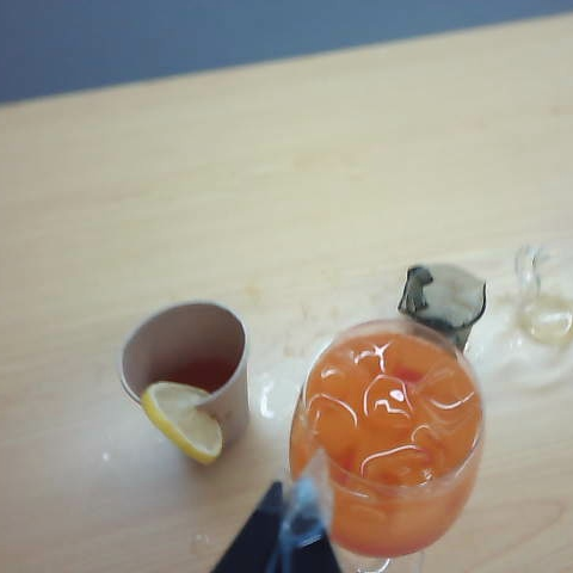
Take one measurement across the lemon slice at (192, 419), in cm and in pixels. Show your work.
Real span ≈ 5.2 cm
Edges: (156, 383), (221, 448)
Span in the image = √((221 − 156)² + (448 − 383)²) = 92 px
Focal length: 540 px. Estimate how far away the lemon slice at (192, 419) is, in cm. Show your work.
Depth = focal length × real span / span in the image = 540 × 5.2 / 92 = 30.5 cm
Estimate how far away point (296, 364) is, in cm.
42.4
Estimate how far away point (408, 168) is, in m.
0.562
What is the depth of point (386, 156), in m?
0.574
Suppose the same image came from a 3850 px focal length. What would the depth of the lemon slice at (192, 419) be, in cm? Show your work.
Depth = focal length × real span / span in the image = 3850 × 5.2 / 92 = 217.6 cm
